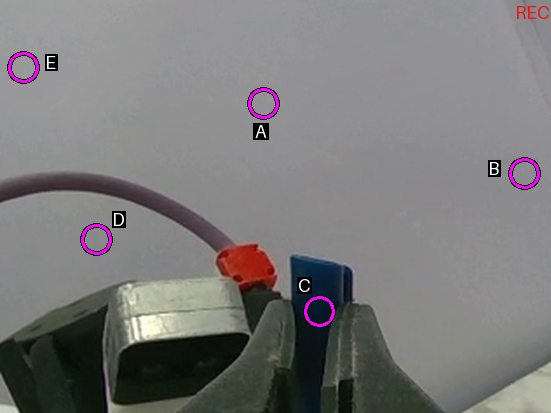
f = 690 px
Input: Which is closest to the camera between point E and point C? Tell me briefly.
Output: Point C.
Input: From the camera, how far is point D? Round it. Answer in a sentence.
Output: It's 29 inches away.
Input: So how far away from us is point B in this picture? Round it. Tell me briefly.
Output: Around 34 inches.
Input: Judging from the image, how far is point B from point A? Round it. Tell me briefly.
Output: Roughly 14 inches.
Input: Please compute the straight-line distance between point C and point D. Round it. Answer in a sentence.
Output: It's about 25 inches.
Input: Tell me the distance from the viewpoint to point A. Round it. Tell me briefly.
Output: Estimated at 31 inches.
